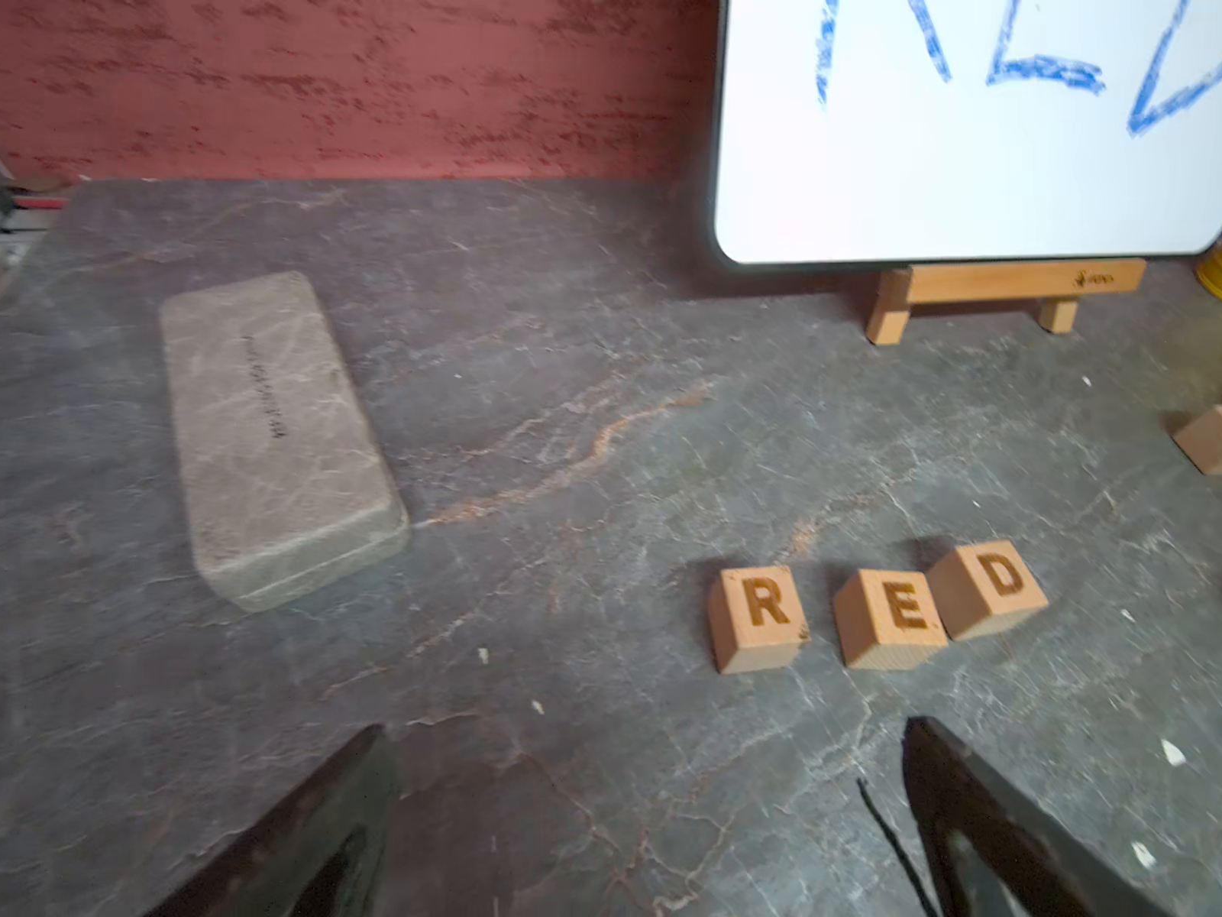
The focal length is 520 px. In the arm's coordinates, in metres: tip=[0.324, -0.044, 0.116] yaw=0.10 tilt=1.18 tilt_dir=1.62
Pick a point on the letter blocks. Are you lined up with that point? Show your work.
Letter blocks: at (886, 644)
Going straight down, the gripper lands at: (612, 829)
Gap right in the image ≈ 0.101 m
Gap up in the image ≈ 0.053 m
Image right, in the arm's axes = (cos(yaw), sin(yaw)) = (cos(0.10), sin(0.10)) = (0.995, 0.100)
Image up, in the arm's axes = (-sin(yaw), cos(yaw)) = (-0.100, 0.995)
Move = gap right × image right + gap up × image up = 0.101 × (0.995, 0.100) + 0.053 × (-0.100, 0.995) = (0.095, 0.063) m
New position = tip + move = (0.324, -0.044) + (0.095, 0.063) = (0.419, 0.019) m
Distance to move = √(0.095² + 0.063²) = 0.114 m
Lined up (within 0.02 m)? 0.114 ≥ 0.02, so no
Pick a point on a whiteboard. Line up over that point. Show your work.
Whiteboard: at (953, 175)
Going straight down, the gripper lands at: (612, 829)
Gap right in the image ≈ 0.182 m
Gap up in the image ≈ 0.294 m
Image right, in the arm's axes = (cos(yaw), sin(yaw)) = (cos(0.10), sin(0.10)) = (0.995, 0.100)
Image up, in the arm's axes = (-sin(yaw), cos(yaw)) = (-0.100, 0.995)
Move = gap right × image right + gap up × image up = 0.182 × (0.995, 0.100) + 0.294 × (-0.100, 0.995) = (0.152, 0.311) m
New position = tip + move = (0.324, -0.044) + (0.152, 0.311) = (0.476, 0.267) m
Distance to move = √(0.152² + 0.311²) = 0.346 m
Lined up already (within 0.02 m)? 0.346 ≥ 0.02, so no
